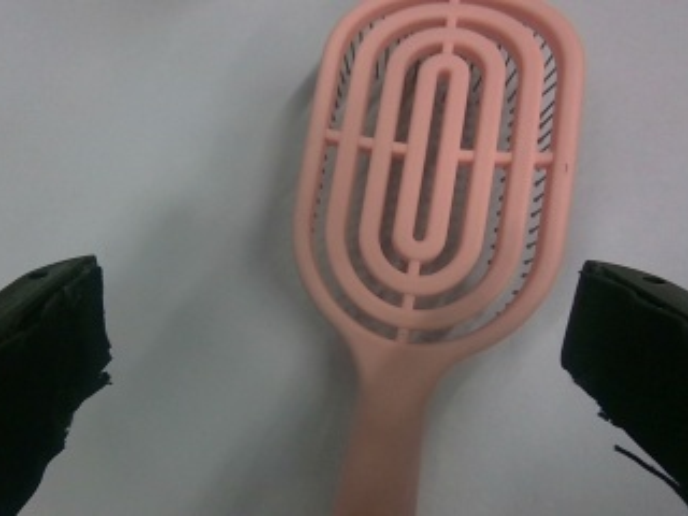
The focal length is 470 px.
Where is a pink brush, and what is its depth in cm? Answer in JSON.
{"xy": [433, 198], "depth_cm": 13.1}
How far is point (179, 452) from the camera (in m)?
0.168
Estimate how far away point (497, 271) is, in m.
0.124
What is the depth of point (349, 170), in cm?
13.3
